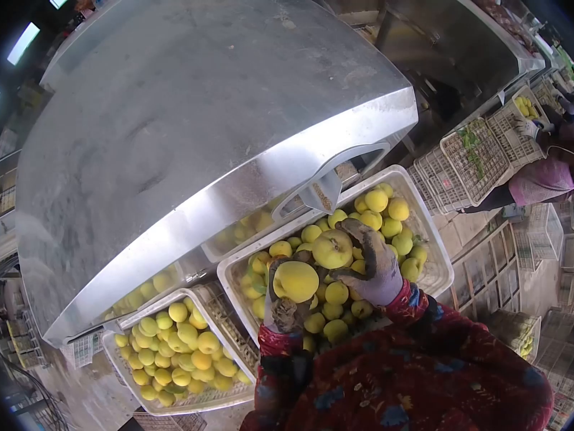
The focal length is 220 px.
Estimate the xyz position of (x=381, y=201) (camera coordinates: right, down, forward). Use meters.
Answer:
(0.240, -0.038, 0.527)

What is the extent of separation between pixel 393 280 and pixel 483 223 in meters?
1.682

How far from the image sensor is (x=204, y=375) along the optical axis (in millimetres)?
522

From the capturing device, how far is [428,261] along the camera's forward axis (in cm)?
54.7

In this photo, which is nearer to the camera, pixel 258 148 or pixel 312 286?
pixel 258 148

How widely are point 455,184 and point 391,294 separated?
34.82 inches

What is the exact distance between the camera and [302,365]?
1.000ft

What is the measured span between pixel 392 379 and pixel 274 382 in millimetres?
204

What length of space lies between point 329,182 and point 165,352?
0.732 m

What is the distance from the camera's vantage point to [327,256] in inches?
12.24

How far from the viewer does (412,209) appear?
54.3cm

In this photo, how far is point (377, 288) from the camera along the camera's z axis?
11.14 inches

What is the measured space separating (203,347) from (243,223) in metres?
0.377

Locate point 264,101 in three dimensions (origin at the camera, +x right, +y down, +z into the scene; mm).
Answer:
(-23, -114, 200)

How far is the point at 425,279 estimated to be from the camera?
56.1 centimetres

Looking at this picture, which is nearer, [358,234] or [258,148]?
[258,148]

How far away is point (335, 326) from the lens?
513 mm

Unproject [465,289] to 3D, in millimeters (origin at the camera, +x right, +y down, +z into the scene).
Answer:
(1446, 587, 1285)

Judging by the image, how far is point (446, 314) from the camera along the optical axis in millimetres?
274

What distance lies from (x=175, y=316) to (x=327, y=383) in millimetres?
489

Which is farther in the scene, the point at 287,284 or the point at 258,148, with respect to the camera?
the point at 287,284
